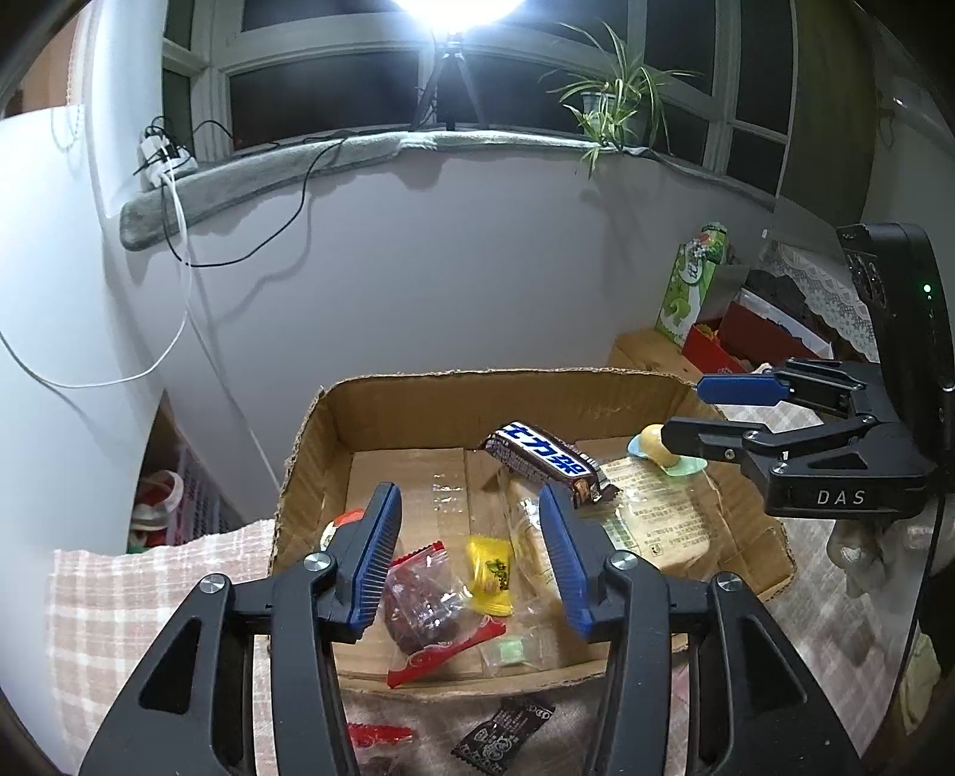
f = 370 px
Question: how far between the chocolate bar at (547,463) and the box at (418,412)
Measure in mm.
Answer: 94 millimeters

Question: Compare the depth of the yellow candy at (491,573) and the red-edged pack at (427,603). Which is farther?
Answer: the yellow candy

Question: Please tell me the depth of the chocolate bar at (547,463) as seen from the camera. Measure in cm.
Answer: 18.3 centimeters

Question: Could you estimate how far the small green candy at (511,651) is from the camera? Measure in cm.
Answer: 14.8 centimeters

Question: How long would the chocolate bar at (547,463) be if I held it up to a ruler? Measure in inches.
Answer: 3.0 inches

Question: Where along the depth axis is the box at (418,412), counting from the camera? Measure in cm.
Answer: 23.7 centimeters

